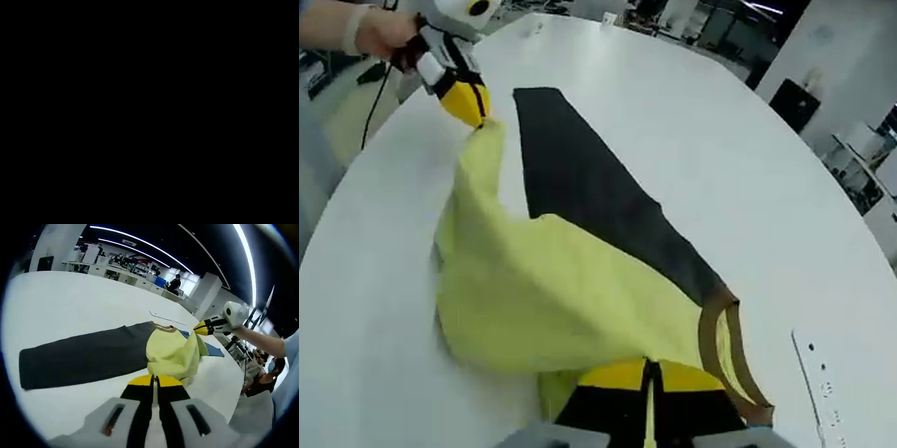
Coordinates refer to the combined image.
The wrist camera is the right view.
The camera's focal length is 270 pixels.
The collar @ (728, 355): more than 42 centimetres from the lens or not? no
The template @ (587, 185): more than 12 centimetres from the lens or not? yes
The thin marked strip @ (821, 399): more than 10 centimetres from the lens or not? yes
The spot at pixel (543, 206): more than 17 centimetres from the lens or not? yes
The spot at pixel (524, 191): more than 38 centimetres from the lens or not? no
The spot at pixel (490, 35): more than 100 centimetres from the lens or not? no
